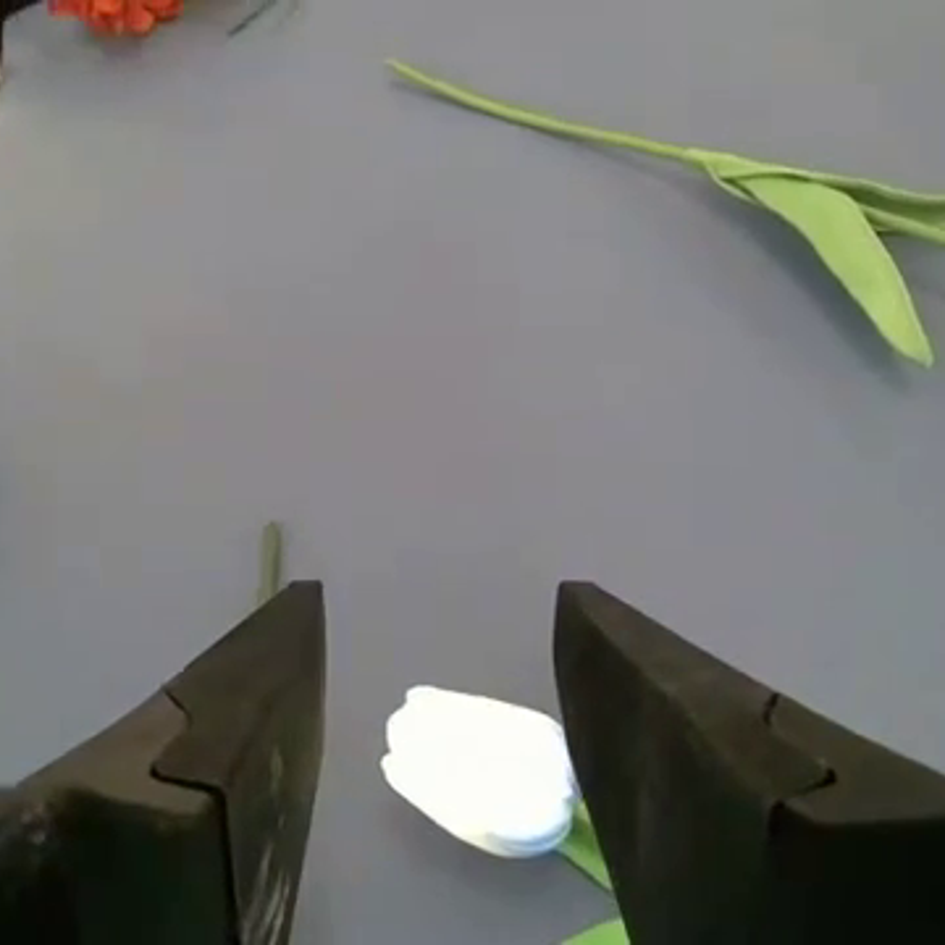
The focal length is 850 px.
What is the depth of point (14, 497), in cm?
33.7
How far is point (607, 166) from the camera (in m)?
0.34
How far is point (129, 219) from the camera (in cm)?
41.7
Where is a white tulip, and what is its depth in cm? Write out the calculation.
Location: (481, 773)
Edge pixels: (462, 842), (498, 699)
Apparent size = sqrt((498 - 462)^2 + (842 - 699)^2) = 147 px
Physical size: about 3.4 cm
Depth = focal length * physical size / apparent size = 850 * 3.4 / 147 = 19.7 cm
